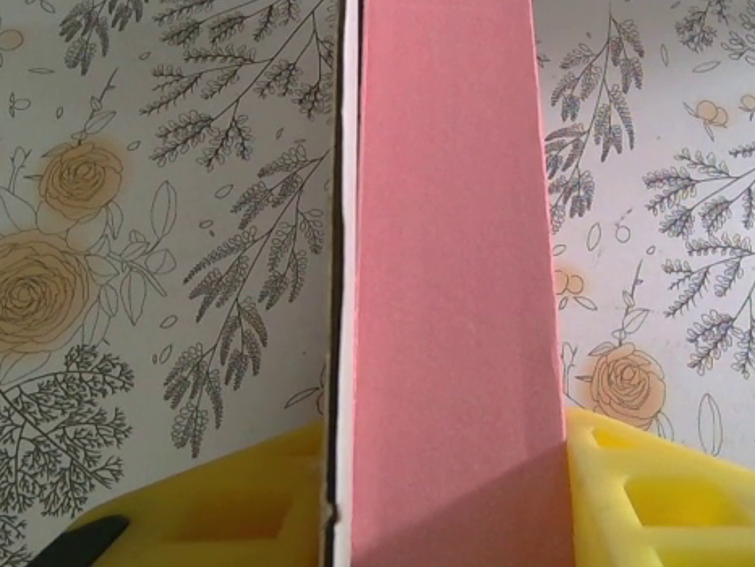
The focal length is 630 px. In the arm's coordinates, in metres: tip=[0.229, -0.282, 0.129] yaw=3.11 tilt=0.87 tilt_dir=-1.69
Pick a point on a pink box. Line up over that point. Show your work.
Pink box: pixel (451, 196)
Where the gripper would land: (459, 444)
Offset right in the picture ≈ -0.003 m
Offset up in the picture ≈ 0.030 m
Picture right, in the arm's axes = (cos(yaw), sin(yaw)) = (cos(3.11), sin(3.11)) = (-1.000, 0.032)
Picture up, in the arm's axes = (-sin(yaw), cos(yaw)) = (-0.032, -1.000)
Move = offset right × picture right + offset up × picture up = -0.003 × (-1.000, 0.032) + 0.030 × (-0.032, -1.000) = (0.002, -0.030) m
Target = tip + move = (0.229, -0.282) + (0.002, -0.030) = (0.231, -0.312) m
Length of the move = √(0.002² + (-0.030)²) = 0.030 m
Lined up already (within 0.02 m)? 0.030 ≥ 0.02, so no
